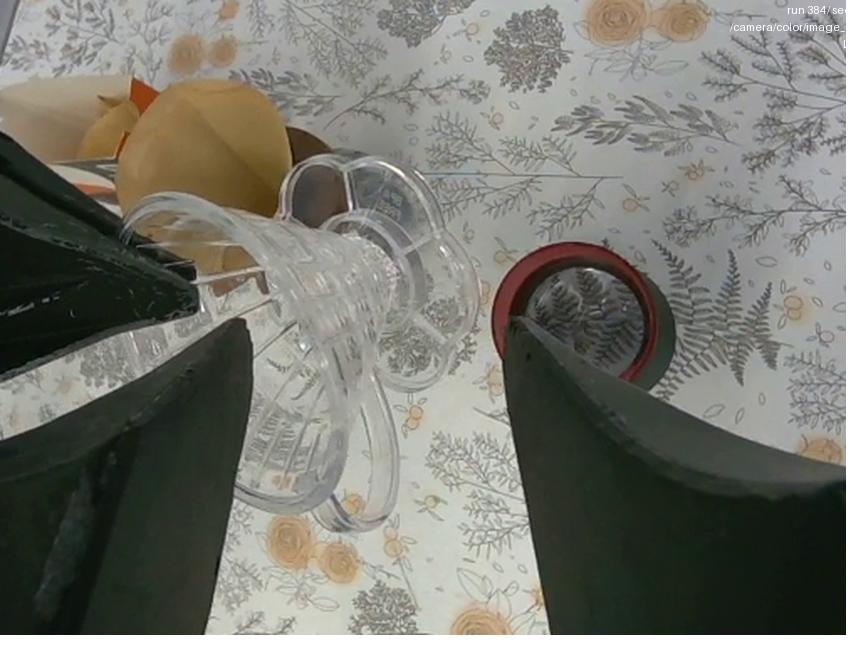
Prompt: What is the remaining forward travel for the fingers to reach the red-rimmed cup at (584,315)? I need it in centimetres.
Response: 15.6 cm.

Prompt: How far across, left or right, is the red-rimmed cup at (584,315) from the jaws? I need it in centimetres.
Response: Right: 13.1 cm.

